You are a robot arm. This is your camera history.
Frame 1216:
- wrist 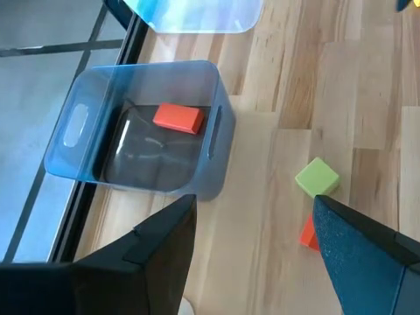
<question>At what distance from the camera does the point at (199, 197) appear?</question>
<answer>approx. 0.299 meters</answer>
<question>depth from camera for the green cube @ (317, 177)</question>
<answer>approx. 0.259 meters</answer>
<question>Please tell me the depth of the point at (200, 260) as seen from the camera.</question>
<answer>approx. 0.308 meters</answer>
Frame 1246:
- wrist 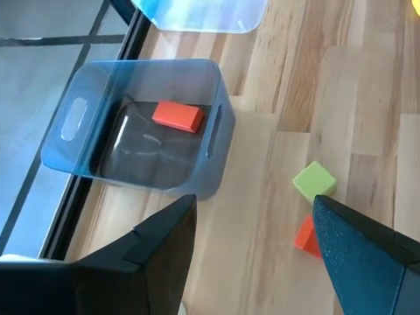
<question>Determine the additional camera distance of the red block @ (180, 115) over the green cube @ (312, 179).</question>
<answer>approx. 0.103 meters</answer>
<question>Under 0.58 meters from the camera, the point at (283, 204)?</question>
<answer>yes</answer>
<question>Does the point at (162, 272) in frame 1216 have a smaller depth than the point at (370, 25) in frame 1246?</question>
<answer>yes</answer>
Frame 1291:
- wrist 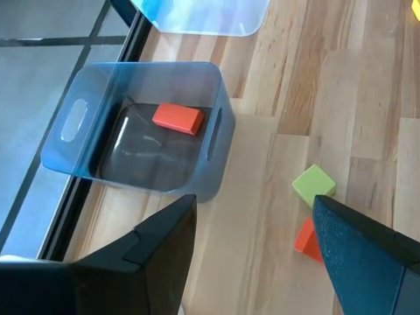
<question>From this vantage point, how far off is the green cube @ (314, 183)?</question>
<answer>approx. 0.261 meters</answer>
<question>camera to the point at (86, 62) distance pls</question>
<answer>approx. 2.073 meters</answer>
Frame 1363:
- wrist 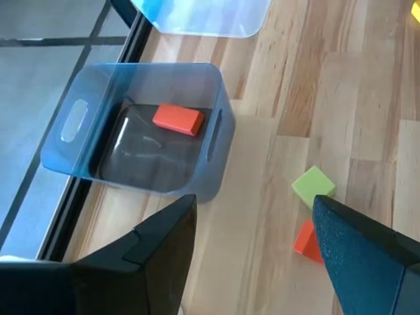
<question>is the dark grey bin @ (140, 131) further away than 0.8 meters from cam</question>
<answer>no</answer>
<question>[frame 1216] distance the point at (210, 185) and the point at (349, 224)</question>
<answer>approx. 0.221 meters</answer>
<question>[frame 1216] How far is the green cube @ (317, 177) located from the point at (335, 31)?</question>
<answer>approx. 0.196 meters</answer>
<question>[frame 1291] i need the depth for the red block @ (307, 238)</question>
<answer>approx. 0.246 meters</answer>
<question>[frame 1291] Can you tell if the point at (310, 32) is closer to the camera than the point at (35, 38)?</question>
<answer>yes</answer>
